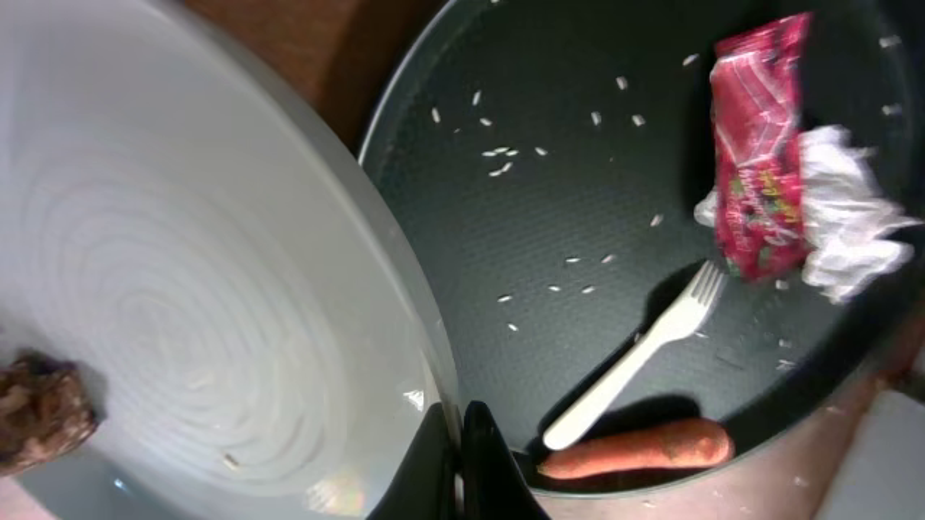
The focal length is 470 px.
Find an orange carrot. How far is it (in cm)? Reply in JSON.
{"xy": [688, 442], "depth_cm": 31.1}
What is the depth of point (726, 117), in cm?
24.5
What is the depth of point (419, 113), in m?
0.232
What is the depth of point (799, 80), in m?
0.252
